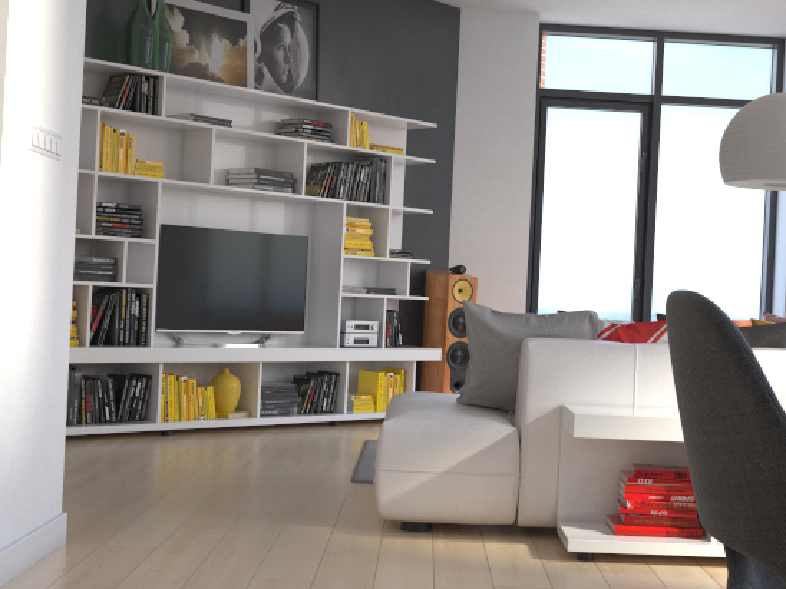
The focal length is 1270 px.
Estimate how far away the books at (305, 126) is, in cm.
816.5
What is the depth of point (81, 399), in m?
6.878
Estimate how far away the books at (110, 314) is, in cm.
713.9
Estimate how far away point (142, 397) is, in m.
7.172
